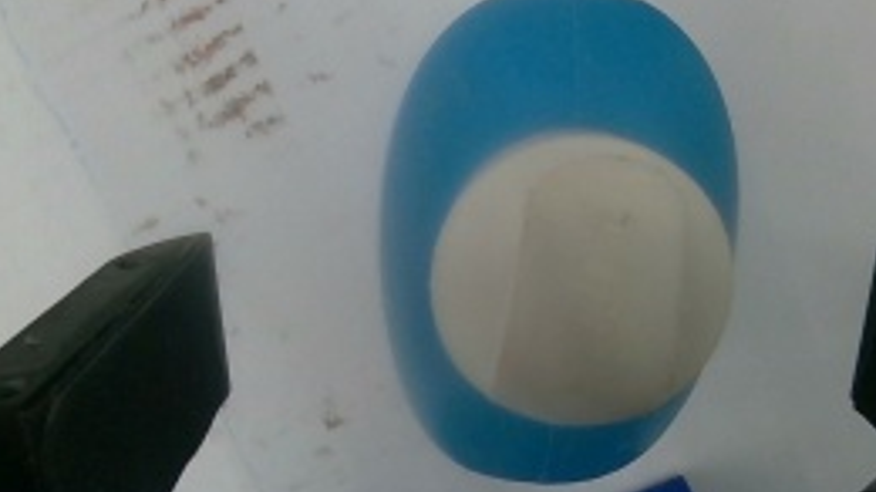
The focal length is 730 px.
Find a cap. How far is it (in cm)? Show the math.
Position in the image: (584, 274)
Edge pixels: (432, 278), (729, 278)
Size in pixels = 729 - 432 = 297 px
Real size: about 3.2 cm
Distance = focal length * real size / size in pixels = 730 * 3.2 / 297 = 7.9 cm
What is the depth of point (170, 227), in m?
0.275
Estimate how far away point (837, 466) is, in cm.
28.8
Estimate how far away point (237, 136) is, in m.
0.267
